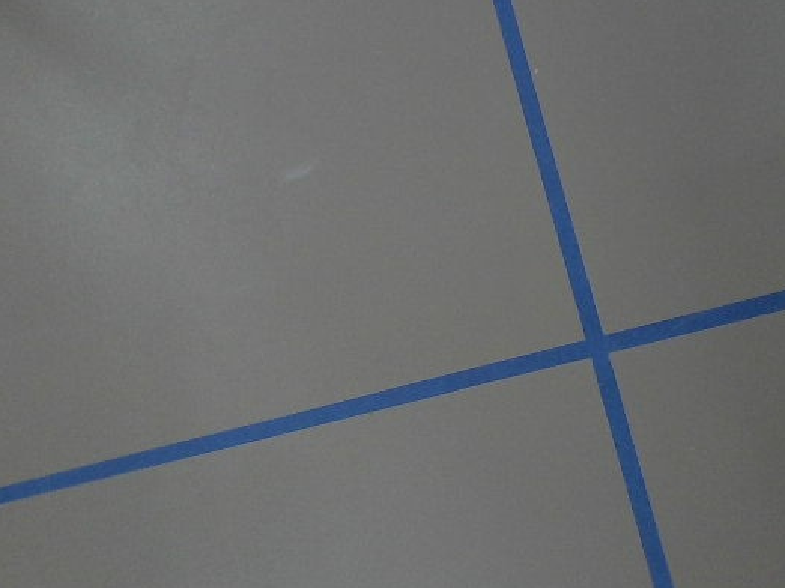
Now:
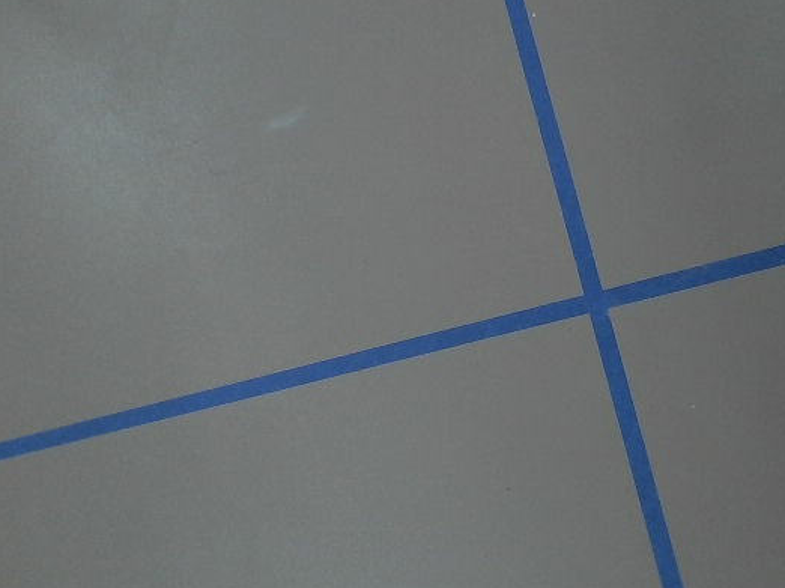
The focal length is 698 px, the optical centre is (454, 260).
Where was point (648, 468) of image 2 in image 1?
[649, 507]
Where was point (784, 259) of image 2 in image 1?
[778, 306]
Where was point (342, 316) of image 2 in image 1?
[354, 359]
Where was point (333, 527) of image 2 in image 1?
[346, 562]
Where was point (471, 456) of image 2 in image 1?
[478, 494]
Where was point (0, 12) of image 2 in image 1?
[27, 67]
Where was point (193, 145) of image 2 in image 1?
[211, 194]
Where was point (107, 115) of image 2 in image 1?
[129, 165]
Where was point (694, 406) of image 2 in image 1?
[692, 447]
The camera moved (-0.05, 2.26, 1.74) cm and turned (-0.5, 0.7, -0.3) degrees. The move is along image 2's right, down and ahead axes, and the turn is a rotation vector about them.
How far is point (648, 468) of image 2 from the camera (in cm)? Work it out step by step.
Match in image 1: (649, 507)
Lens distortion: small
Corrected for the turn = (649, 507) rotated by (0.5, -0.7, 0.3) degrees = (638, 500)
Disparity in y = 500 - 468 = 32 px
Pixels from centre = 500 - 260 = 240 px
Depth = (focal length * move down - pixels from centre * move ahead) / disparity = (698 * 2.26 - 240 * 1.74) / 32 = (1577.48 - 417.6) / 32 = 1159.88 / 32 = 36.2 cm
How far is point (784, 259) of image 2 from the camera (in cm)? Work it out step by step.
Match in image 1: (778, 306)
Lens distortion: small
Corrected for the turn = (778, 306) rotated by (0.5, -0.7, 0.3) degrees = (767, 301)
Disparity in y = 301 - 259 = 42 px
Pixels from centre = 301 - 260 = 41 px
Depth = (focal length * move down - pixels from centre * move ahead) / disparity = (698 * 2.26 - 41 * 1.74) / 42 = (1577.48 - 71.34) / 42 = 1506.14 / 42 = 35.9 cm
